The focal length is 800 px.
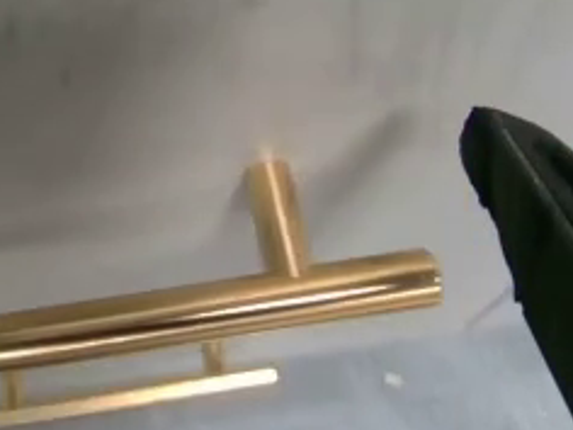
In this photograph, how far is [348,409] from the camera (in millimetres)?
634

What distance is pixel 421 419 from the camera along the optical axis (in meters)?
0.643

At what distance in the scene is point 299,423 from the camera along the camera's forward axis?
2.045ft

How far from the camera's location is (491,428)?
650 mm

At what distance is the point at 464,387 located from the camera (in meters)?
0.660

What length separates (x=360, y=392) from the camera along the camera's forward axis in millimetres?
641

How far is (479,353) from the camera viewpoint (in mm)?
671
